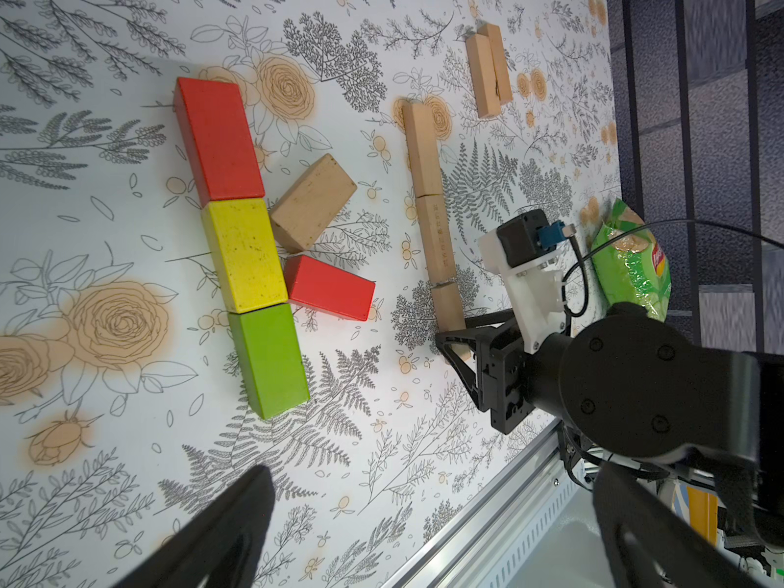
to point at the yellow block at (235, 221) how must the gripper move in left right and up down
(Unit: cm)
left: 10.8, then up: 3.7

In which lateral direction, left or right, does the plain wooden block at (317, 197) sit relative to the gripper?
left

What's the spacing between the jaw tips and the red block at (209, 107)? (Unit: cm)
20.4

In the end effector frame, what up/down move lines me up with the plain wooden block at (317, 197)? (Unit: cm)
up: 4.2

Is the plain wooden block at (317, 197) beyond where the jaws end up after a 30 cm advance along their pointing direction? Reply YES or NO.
NO

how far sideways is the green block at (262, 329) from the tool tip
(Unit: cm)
left: 9.7

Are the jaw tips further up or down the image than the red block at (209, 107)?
down

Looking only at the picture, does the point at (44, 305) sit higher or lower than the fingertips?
higher

